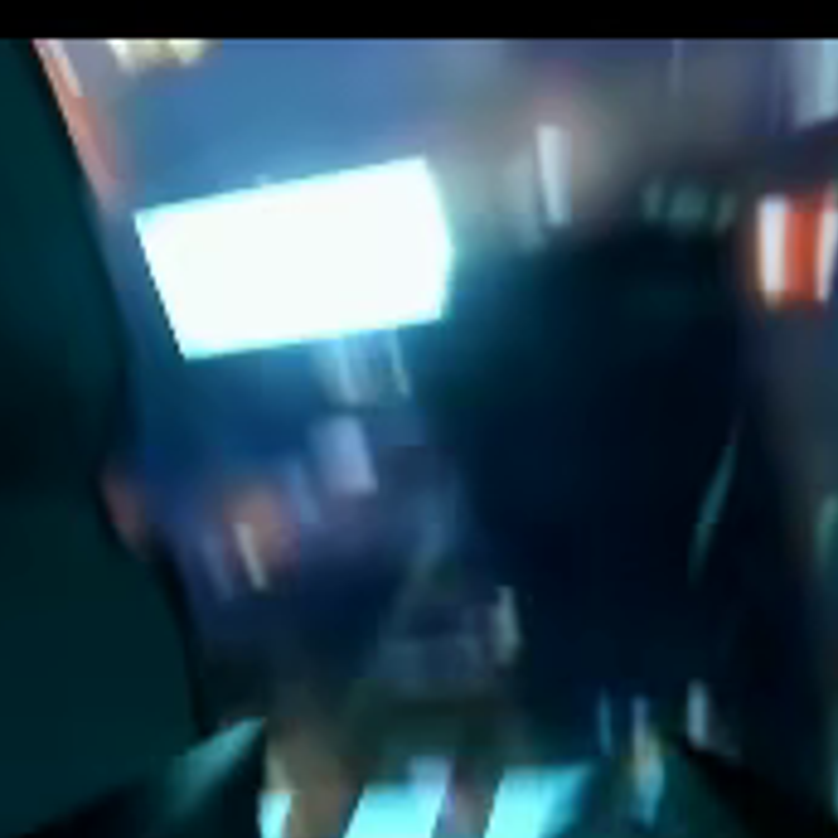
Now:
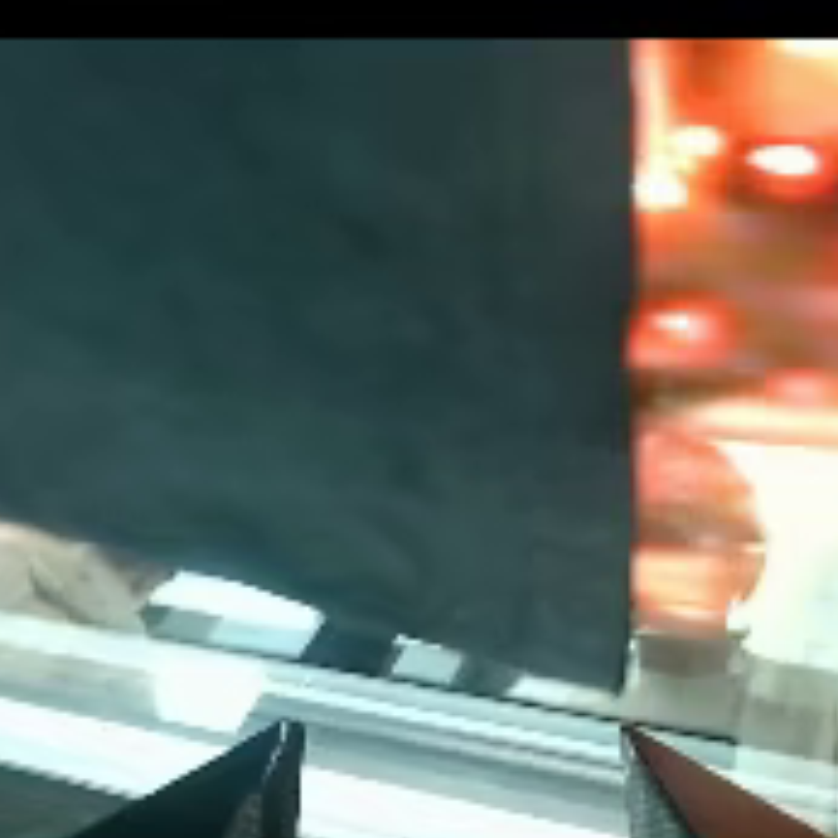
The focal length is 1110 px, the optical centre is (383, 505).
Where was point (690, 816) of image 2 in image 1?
on the gripper
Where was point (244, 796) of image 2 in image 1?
on the gripper
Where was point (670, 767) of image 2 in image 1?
on the gripper
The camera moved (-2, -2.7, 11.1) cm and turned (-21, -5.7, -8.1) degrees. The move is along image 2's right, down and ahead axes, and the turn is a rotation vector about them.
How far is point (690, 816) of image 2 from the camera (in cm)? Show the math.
In image 1: it moves with the camera, so can't triangulate
Depth by eye ≈ 15.5 cm
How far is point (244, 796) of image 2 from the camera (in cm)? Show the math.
In image 1: it moves with the camera, so can't triangulate
Depth by eye ≈ 16.1 cm
